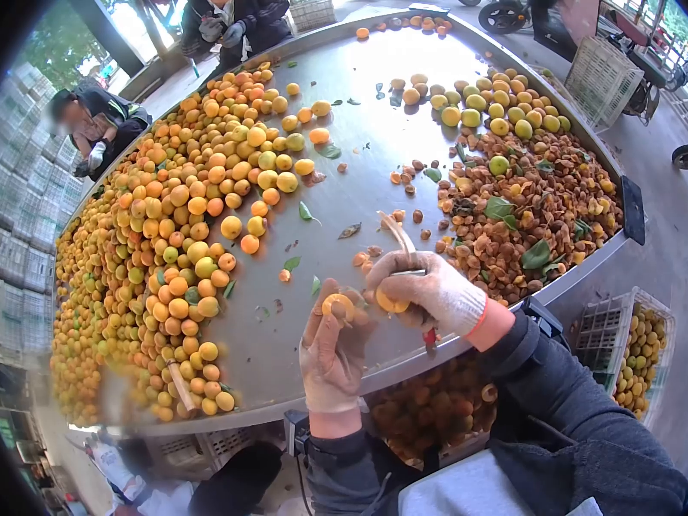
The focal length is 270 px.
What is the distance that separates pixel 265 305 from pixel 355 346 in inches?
9.46

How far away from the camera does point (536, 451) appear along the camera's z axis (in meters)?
0.163

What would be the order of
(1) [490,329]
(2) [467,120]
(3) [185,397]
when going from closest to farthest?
(1) [490,329] < (3) [185,397] < (2) [467,120]

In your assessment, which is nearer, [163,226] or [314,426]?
[314,426]

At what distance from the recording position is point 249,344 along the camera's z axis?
18.06 inches

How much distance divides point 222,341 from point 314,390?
29.4 cm

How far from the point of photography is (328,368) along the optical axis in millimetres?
270

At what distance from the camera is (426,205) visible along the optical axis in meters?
0.463

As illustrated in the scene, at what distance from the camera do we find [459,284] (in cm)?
25.6

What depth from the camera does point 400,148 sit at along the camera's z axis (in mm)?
513

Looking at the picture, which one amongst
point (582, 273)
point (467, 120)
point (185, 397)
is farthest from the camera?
point (467, 120)

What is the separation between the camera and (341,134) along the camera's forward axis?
21.84 inches

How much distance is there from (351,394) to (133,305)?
0.575 meters

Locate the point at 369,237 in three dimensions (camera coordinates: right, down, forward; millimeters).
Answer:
(45, -37, 471)

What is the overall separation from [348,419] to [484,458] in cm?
18.9

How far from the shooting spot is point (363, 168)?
51.7 cm

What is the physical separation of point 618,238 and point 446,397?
51.9 cm

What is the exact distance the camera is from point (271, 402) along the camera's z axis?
410 mm

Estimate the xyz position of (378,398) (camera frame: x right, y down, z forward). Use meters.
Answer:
(0.079, 0.342, 0.574)

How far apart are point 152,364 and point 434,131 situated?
841 millimetres

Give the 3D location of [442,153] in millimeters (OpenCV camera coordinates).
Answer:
(203, -221, 497)

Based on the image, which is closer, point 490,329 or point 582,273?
point 490,329

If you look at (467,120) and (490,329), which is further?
(467,120)
